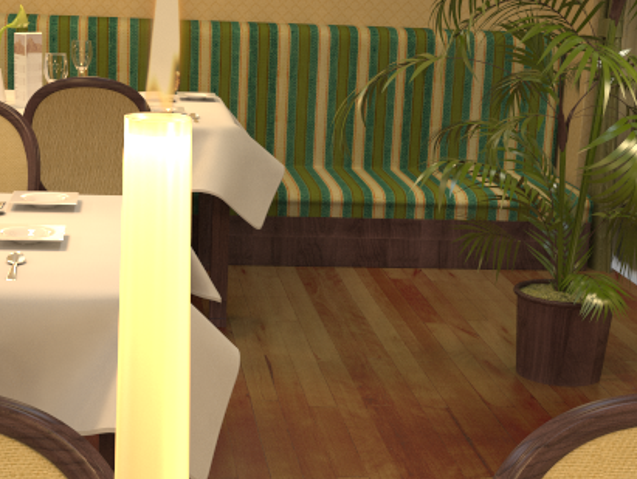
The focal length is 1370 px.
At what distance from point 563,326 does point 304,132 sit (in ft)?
8.02

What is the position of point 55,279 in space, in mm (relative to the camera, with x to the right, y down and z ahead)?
(-507, 78, 2628)

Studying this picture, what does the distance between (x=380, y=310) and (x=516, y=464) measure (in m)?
4.09

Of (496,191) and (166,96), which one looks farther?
(496,191)

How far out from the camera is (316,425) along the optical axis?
162 inches

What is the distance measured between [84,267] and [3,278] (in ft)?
0.60

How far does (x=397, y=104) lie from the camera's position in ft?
22.1

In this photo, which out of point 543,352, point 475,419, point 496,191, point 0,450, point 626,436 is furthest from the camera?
point 496,191

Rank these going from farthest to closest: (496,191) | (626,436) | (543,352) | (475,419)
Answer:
(496,191), (543,352), (475,419), (626,436)

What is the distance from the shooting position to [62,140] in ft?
15.1

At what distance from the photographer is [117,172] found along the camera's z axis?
4648 millimetres

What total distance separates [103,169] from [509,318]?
1.79 metres

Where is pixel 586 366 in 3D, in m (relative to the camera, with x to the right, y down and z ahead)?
(0.90, 0.43, 4.63)

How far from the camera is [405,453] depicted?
3.93 m

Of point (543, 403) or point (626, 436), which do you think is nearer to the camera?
point (626, 436)

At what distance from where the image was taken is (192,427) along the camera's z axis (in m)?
2.58

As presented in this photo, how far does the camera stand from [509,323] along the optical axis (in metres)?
5.41

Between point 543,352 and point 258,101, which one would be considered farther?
point 543,352

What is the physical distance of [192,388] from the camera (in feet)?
8.52

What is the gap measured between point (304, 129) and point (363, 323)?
167 centimetres

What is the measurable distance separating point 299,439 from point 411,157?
9.93ft

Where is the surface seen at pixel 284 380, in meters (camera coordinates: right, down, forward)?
(-0.11, 0.47, 4.54)

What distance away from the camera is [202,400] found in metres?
2.62
